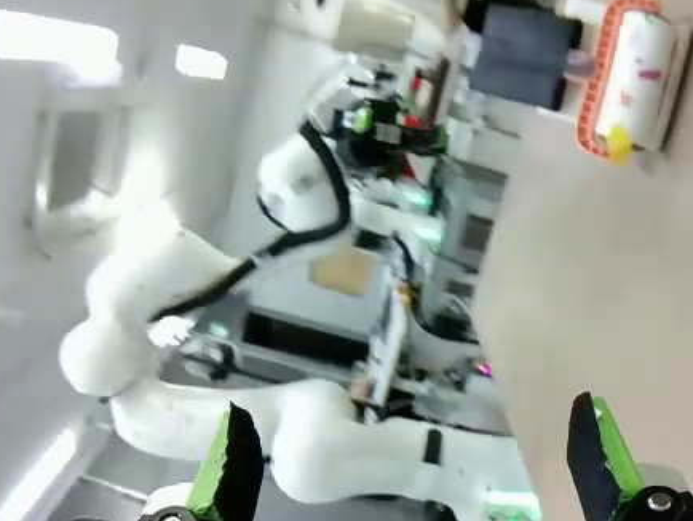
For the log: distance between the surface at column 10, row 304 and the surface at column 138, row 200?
149 cm
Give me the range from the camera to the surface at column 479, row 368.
251 cm
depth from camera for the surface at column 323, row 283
330 cm
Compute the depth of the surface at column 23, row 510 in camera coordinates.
272 cm
